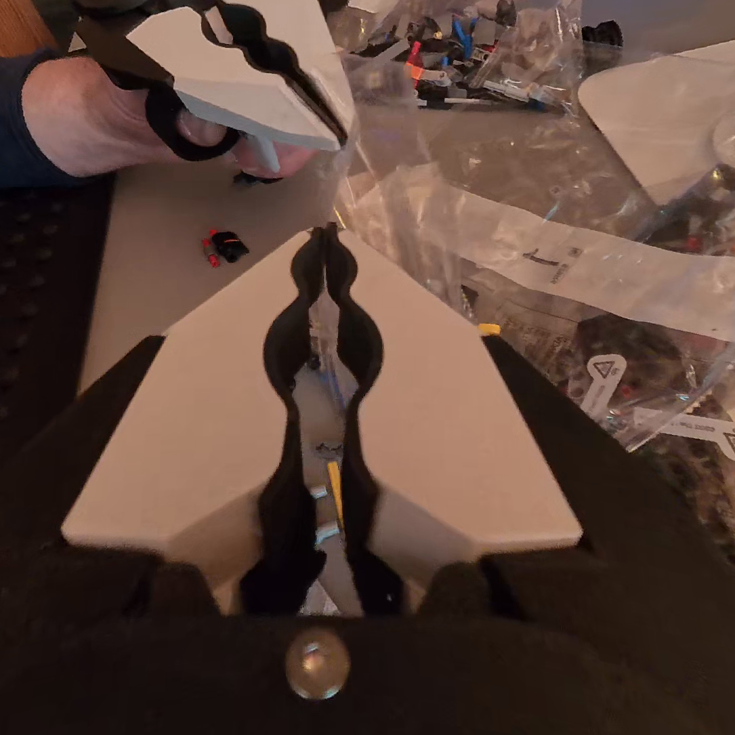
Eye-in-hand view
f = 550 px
Please determine how far apart point x=364, y=464 and point x=387, y=202 are. (Unit: inches) Leave out the unit.
5.1
Estimate the distance from the camera to point x=364, y=464. (Unit: inches) Leave out the unit.
3.0
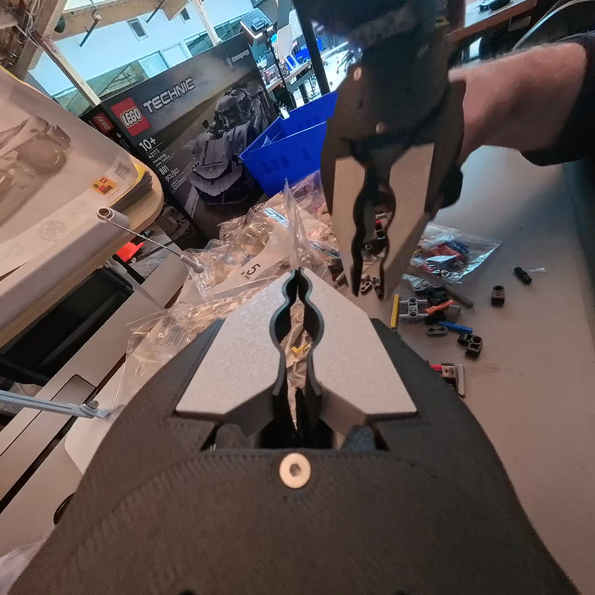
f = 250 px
Please determine how far apart point x=213, y=210 and point x=60, y=346 are. (Unit: inches) Leave out the unit.
39.6
Estimate the distance from the camera to point x=15, y=323. (Unit: inches) Leave out the unit.
7.7
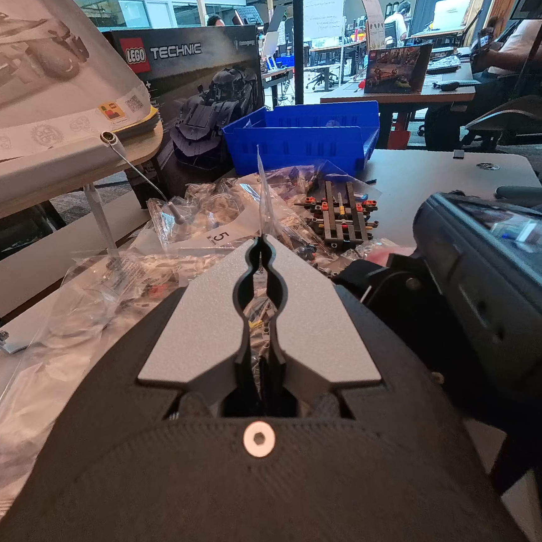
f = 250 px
Please determine how far apart point x=223, y=264 and point x=459, y=299 are. (Unit: inches) Leave out the unit.
3.3
Estimate the distance from the camera to point x=459, y=299. (Unit: inches) Leave out the unit.
3.1
